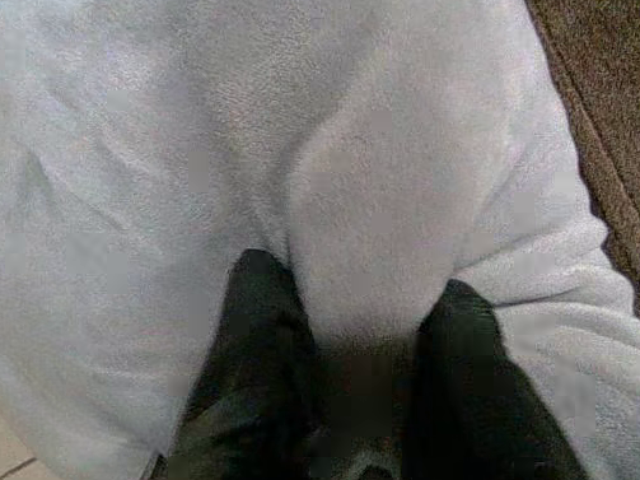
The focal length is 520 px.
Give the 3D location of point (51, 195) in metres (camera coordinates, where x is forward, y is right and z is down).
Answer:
(0.106, -0.055, -0.009)

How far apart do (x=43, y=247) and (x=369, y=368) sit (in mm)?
80

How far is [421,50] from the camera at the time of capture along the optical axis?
77 mm

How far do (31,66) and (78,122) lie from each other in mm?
17

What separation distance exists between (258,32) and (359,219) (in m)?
0.033

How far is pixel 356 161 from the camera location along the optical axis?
0.076m

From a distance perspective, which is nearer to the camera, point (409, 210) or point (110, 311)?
point (409, 210)

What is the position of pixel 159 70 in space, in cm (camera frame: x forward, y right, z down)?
(8.7, -2.7, -2.8)

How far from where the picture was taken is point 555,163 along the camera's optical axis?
0.330 ft

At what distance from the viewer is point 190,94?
8.6 centimetres

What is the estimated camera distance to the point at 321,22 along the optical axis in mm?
77

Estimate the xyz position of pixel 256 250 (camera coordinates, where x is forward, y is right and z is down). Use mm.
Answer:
(87, -11, 2)

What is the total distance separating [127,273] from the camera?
102 millimetres

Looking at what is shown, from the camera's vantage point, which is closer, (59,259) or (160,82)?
(160,82)

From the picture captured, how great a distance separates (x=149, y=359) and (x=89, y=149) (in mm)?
43

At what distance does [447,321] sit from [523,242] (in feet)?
0.128

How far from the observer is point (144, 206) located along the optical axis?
0.317 ft

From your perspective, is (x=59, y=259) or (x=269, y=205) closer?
(x=269, y=205)

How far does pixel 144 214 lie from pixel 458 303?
5.9cm

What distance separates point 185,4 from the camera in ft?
0.270

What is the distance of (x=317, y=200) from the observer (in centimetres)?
7.6
